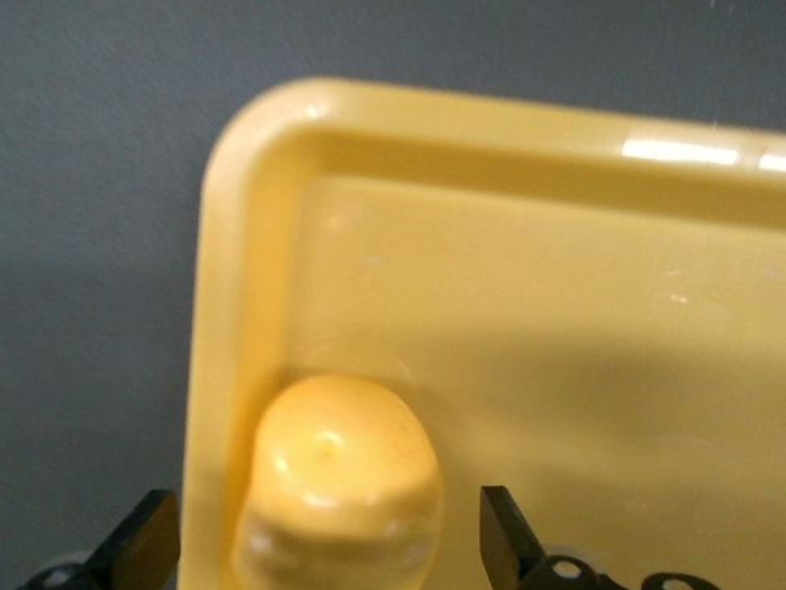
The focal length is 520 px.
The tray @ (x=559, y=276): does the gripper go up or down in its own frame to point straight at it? Up.
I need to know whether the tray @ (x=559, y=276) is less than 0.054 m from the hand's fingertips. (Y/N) N.
